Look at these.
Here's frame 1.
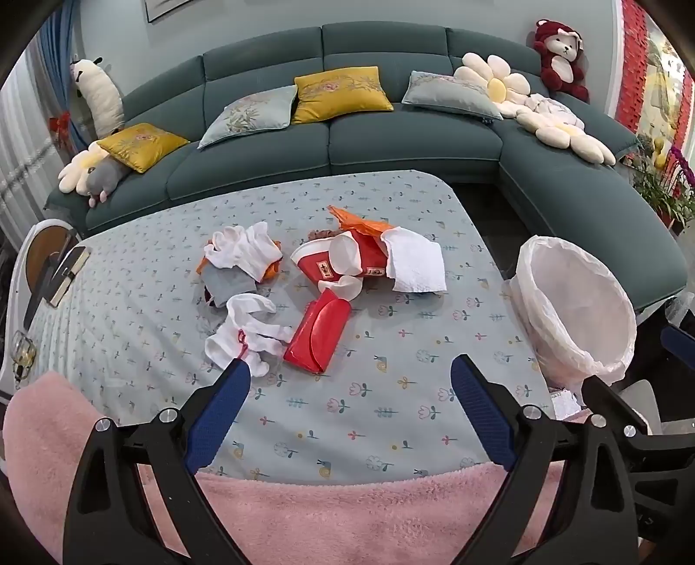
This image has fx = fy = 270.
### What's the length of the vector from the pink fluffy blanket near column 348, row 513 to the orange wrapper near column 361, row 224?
The distance is about 341 millimetres.

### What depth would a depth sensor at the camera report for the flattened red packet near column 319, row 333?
Approximately 290 millimetres.

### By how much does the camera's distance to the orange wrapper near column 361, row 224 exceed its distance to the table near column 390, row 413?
98 millimetres, approximately.

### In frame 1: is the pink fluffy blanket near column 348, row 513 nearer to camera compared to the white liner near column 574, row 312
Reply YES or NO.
YES

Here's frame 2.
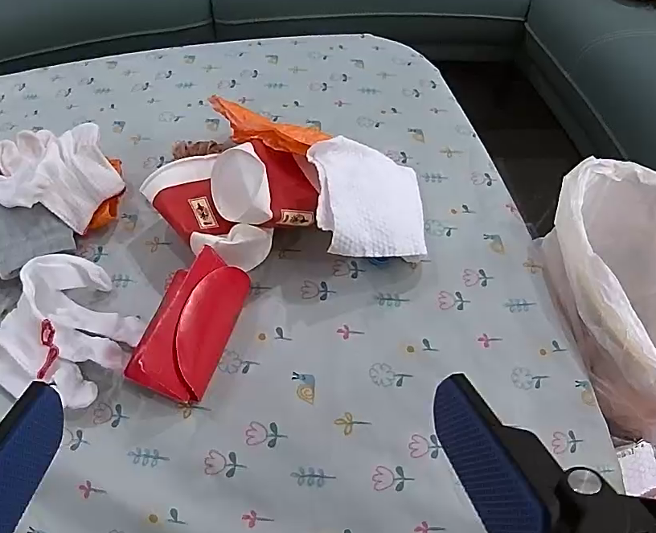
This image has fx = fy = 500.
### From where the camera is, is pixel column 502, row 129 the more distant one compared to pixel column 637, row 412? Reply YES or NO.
YES

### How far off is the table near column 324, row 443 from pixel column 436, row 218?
~200 millimetres

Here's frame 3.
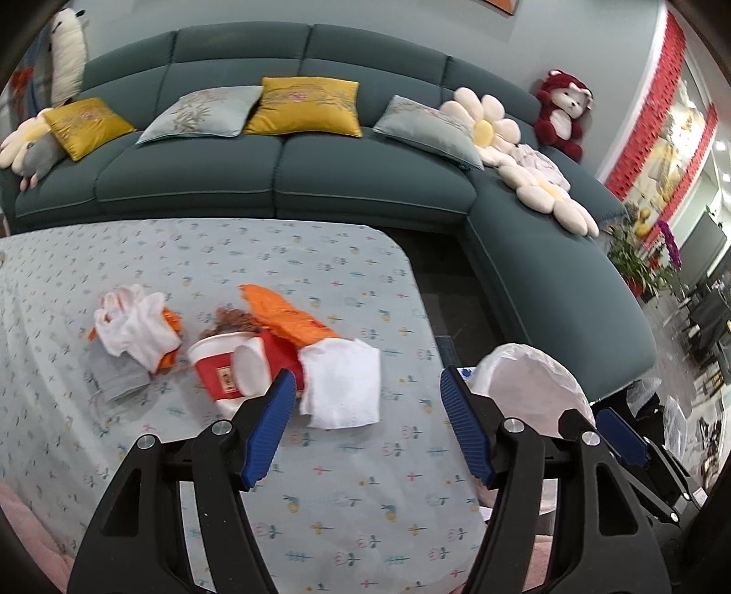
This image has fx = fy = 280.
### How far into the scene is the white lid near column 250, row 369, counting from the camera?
234 millimetres from the camera.

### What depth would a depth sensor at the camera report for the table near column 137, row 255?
Around 351 millimetres.

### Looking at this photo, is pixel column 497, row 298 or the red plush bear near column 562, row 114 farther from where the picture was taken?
The red plush bear near column 562, row 114.

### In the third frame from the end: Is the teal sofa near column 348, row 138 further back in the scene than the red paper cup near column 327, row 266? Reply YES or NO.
YES

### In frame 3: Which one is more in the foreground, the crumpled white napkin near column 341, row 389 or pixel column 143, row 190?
Pretty sure it's the crumpled white napkin near column 341, row 389.

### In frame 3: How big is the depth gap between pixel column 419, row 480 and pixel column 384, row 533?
I'd say 44 millimetres.

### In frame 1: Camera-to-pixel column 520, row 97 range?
Its depth is about 1006 millimetres.

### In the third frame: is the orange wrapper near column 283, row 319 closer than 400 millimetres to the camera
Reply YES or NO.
YES

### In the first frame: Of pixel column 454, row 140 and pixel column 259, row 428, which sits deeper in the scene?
I think pixel column 454, row 140.

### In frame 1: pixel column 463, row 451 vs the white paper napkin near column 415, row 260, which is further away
The farther one is the white paper napkin near column 415, row 260.

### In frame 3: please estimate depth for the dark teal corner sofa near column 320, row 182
Its depth is about 794 millimetres.

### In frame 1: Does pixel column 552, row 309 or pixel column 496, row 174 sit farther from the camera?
That would be pixel column 496, row 174.

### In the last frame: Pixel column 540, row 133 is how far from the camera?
It's about 1268 millimetres away.

